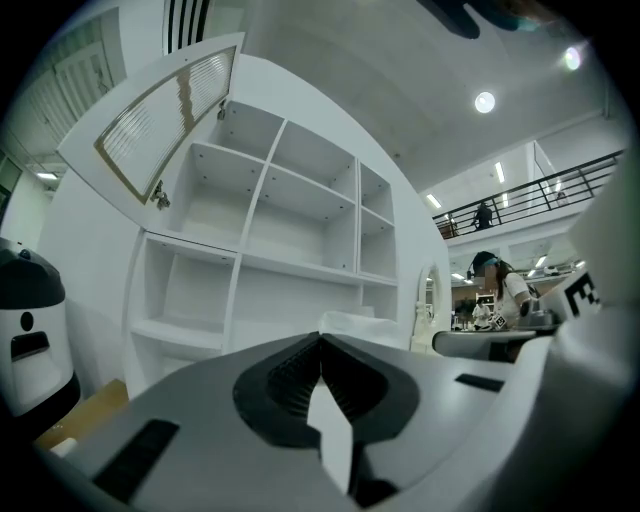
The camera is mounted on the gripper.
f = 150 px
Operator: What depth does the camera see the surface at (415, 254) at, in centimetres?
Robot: 135.0 centimetres or so.
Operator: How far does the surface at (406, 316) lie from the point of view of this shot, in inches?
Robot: The camera is 44.2 inches from the surface at (406, 316).
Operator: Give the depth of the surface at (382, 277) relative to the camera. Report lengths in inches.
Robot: 25.5 inches, roughly.
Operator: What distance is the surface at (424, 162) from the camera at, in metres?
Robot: Estimated at 3.727 metres.
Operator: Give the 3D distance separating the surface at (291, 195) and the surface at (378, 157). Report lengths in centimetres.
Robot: roughly 135.4 centimetres
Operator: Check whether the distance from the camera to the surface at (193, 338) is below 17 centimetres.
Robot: nope
